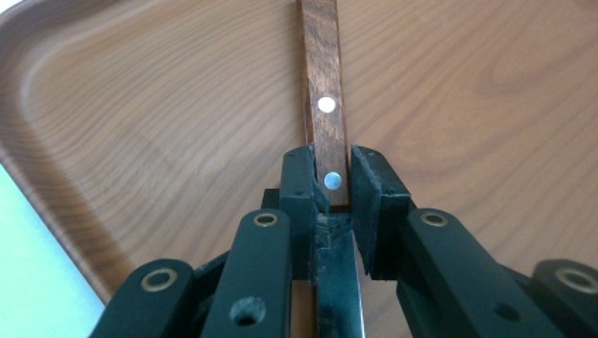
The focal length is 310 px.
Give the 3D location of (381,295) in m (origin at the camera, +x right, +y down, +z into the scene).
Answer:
(0.030, 0.046, 0.112)

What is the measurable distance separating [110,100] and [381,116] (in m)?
0.104

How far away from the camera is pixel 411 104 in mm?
134

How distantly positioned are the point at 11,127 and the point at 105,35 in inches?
1.76

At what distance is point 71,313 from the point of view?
91 millimetres

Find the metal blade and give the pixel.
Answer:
(337, 275)

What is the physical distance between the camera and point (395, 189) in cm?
7.3

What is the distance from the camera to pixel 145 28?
0.384 feet

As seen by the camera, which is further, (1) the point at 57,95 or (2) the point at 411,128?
(2) the point at 411,128

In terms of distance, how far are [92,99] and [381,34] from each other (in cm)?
12.2

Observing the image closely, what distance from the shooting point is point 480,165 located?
13.4cm

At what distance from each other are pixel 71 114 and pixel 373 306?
12.6 cm

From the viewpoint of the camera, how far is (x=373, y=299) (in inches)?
4.43

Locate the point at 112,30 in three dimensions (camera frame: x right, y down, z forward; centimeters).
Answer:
(-7.0, -5.2, 11.4)

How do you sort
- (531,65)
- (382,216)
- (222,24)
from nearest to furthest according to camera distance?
(382,216)
(222,24)
(531,65)

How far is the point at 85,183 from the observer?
3.91 inches

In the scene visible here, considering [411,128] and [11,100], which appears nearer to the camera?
[11,100]

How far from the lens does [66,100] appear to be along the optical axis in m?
0.105
